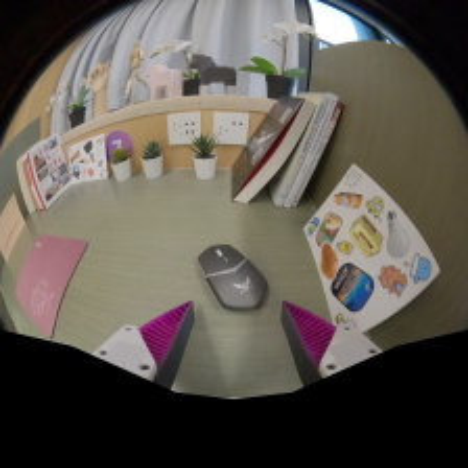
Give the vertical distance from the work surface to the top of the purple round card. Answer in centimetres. 13 cm
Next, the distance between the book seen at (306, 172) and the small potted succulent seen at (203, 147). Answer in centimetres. 24 cm
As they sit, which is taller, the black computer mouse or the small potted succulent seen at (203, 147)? the small potted succulent
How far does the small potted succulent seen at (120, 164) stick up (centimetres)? 9 cm
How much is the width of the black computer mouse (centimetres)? 6 cm
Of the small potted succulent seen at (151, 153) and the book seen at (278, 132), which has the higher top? the book
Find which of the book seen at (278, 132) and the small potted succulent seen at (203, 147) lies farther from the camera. the small potted succulent
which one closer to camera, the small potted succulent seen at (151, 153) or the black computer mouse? the black computer mouse
